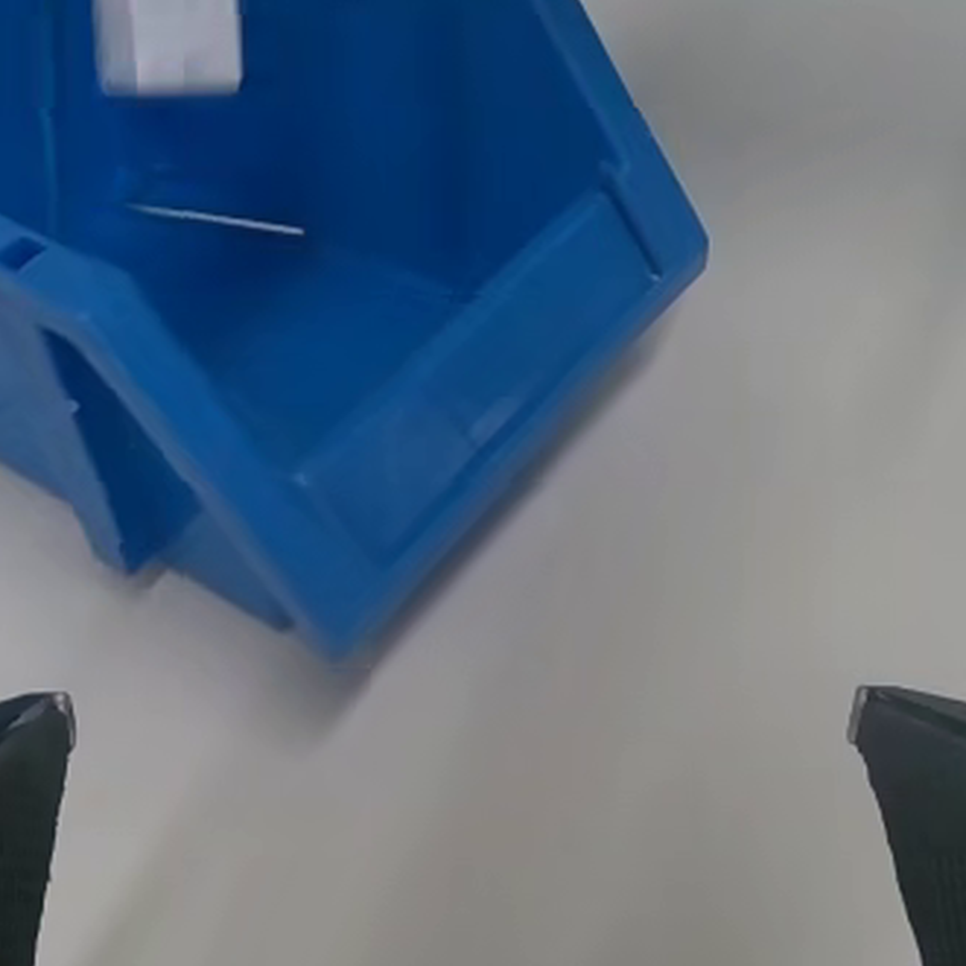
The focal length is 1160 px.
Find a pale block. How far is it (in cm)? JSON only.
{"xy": [159, 1], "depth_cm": 17.7}
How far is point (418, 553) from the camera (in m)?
0.199
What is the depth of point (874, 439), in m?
0.233
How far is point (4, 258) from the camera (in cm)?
18.1
